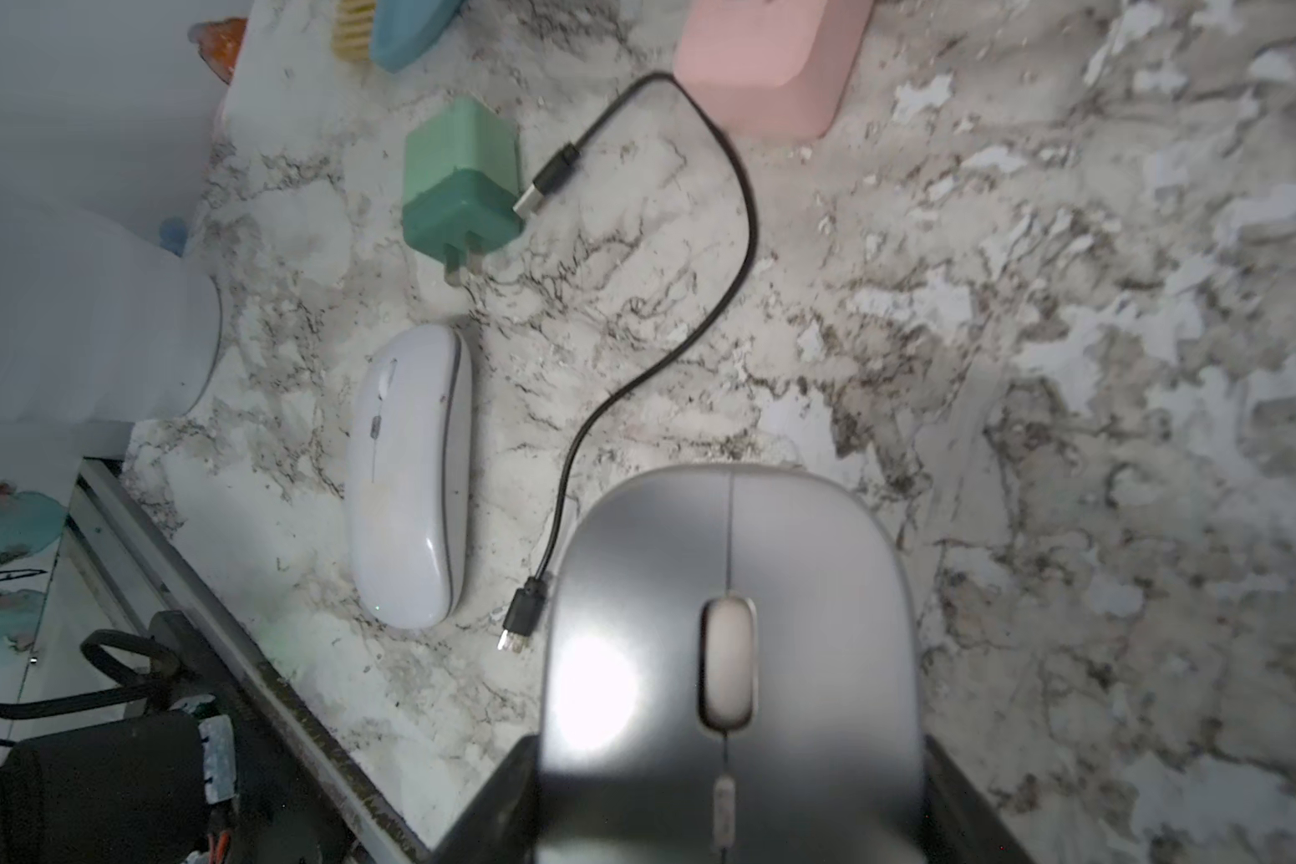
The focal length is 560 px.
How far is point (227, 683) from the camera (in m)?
0.277
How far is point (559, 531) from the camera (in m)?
0.191
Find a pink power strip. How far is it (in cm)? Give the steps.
Location: (775, 43)
Endpoints: (691, 5), (856, 60)
Apparent size = sqrt((856 - 691)^2 + (60 - 5)^2) = 174 px
True size: about 4.9 cm
Distance from the camera = focal length * true size / apparent size = 560 * 4.9 / 174 = 15.8 cm
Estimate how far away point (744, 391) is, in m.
0.169
